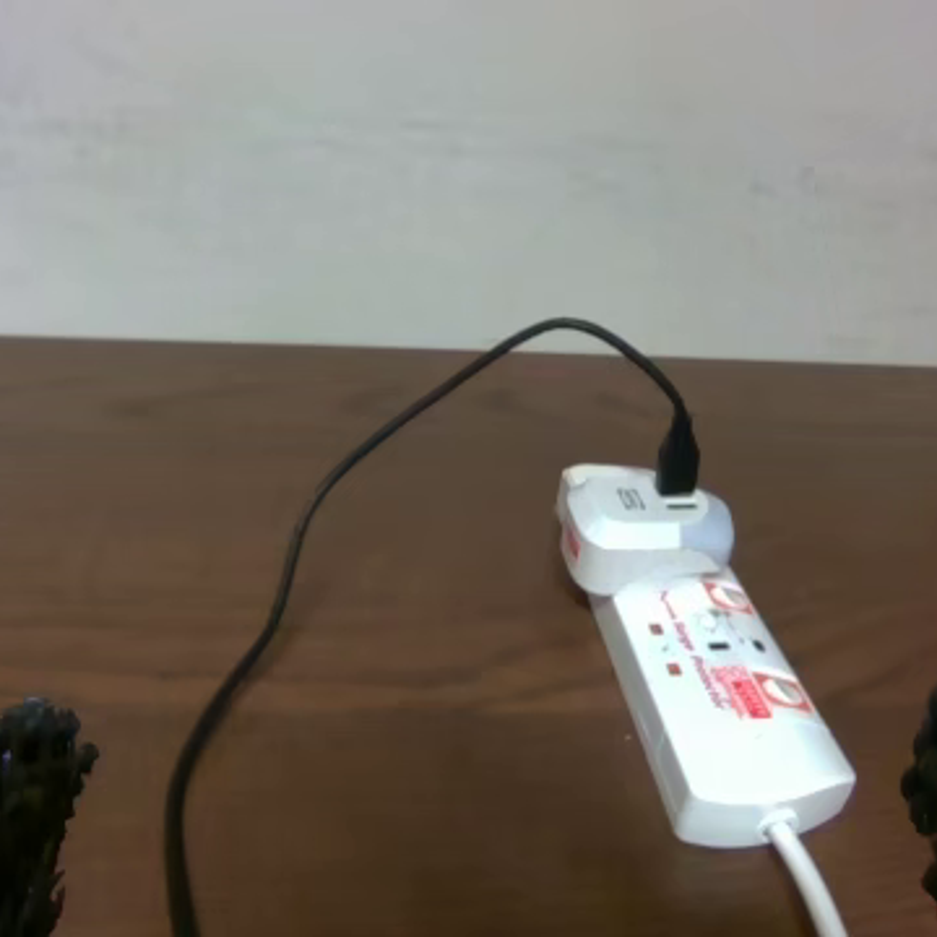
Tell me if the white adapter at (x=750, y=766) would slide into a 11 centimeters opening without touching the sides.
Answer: Yes
